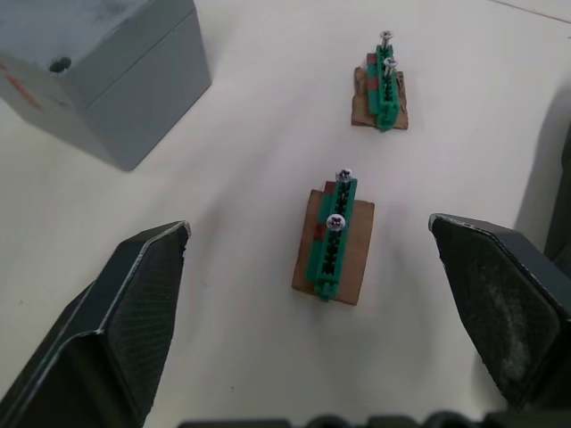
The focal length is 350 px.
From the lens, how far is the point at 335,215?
125 millimetres

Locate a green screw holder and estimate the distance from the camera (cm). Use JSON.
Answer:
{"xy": [335, 237], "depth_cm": 12.6}

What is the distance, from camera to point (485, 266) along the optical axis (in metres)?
0.076

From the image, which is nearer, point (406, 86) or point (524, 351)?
point (524, 351)

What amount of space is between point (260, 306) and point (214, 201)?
0.167ft

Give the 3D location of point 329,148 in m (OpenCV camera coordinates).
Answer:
(0.020, -0.031, 0.165)

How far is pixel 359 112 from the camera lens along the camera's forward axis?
17.1cm

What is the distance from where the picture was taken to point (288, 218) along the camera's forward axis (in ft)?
0.480

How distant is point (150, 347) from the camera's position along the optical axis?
7.1 centimetres

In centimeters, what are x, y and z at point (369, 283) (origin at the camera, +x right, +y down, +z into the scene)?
(3.1, 2.6, 13.1)

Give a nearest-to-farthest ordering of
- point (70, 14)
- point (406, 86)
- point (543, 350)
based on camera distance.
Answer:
point (543, 350), point (70, 14), point (406, 86)

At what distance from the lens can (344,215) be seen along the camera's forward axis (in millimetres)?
128

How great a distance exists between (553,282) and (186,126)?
159mm

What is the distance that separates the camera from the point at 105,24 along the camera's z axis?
12.5 centimetres

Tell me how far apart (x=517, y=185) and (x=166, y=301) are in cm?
15.1

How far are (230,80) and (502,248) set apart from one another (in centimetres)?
16.0

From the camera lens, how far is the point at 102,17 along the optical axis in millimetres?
127

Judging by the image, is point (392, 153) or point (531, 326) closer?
point (531, 326)
